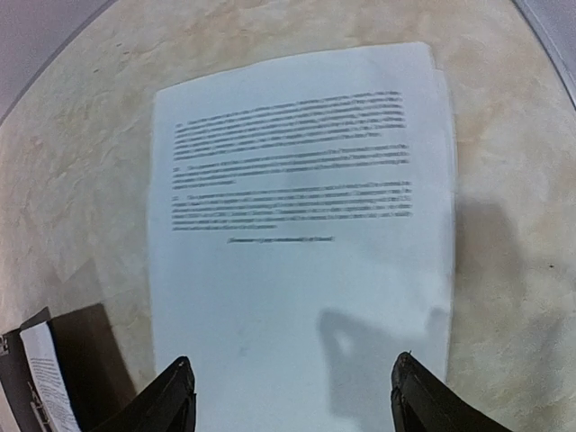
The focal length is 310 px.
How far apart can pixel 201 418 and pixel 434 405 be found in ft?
0.705

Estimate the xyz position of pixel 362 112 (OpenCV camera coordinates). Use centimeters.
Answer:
(4.4, -6.2, 17.6)

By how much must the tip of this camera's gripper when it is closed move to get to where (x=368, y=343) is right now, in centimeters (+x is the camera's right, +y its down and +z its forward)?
(4.6, 2.4, 7.6)

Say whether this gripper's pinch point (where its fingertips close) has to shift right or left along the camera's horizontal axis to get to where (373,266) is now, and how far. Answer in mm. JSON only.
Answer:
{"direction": "right", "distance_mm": 47}

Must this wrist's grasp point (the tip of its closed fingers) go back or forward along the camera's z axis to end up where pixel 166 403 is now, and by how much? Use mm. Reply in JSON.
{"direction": "back", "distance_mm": 25}

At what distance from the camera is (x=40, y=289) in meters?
0.282

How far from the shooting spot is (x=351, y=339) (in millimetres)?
172

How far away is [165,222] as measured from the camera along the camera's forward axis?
217 millimetres

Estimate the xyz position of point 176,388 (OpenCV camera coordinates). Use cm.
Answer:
(-3.3, 5.1, 7.6)

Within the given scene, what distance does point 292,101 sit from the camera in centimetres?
19.0

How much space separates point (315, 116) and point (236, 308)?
0.134 m

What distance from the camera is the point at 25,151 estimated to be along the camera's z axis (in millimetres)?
309

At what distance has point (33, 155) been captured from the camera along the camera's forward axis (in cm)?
29.8

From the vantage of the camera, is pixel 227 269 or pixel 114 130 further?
pixel 114 130

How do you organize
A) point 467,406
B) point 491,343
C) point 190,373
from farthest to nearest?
point 491,343, point 190,373, point 467,406

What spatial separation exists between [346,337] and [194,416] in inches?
4.31

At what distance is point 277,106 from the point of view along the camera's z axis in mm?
193

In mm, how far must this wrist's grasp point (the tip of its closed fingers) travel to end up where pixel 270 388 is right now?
115

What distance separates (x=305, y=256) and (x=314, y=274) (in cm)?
1.2

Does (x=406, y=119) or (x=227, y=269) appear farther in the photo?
(x=227, y=269)

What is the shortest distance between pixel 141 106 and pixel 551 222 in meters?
0.316

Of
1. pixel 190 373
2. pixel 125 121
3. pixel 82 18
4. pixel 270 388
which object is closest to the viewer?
pixel 190 373

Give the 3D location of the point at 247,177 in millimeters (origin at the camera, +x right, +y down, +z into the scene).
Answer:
(-27, -24, 197)

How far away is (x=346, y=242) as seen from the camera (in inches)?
6.93

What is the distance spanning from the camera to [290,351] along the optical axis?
184mm

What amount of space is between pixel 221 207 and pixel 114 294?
13.7cm

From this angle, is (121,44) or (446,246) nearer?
(446,246)
